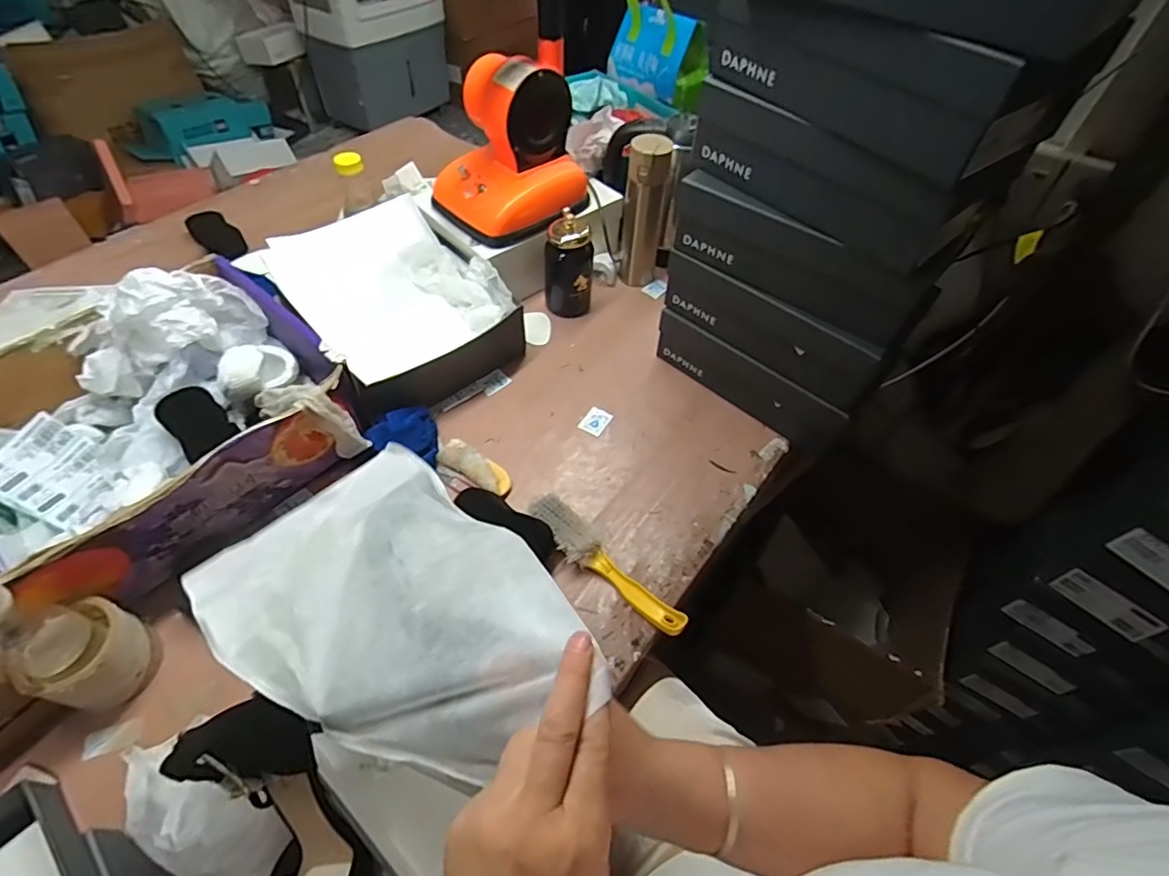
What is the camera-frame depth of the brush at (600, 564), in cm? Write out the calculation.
Opposite edges: (534, 501), (677, 634)
True span across the view ≈ 22.9 cm
Span in the image = √((677 - 534)² + (634 - 501)²) = 195 px
Focal length ≈ 560 px
Distance = focal length · true span / span in the image = 560 · 22.9 / 195 = 65.8 cm
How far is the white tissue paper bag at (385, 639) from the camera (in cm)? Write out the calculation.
Opposite edges: (210, 557), (489, 778)
True span across the view ≈ 24.8 cm
Span in the image = √((489 - 210)² + (778 - 557)²) = 356 px
Distance = focal length · true span / span in the image = 560 · 24.8 / 356 = 39.0 cm
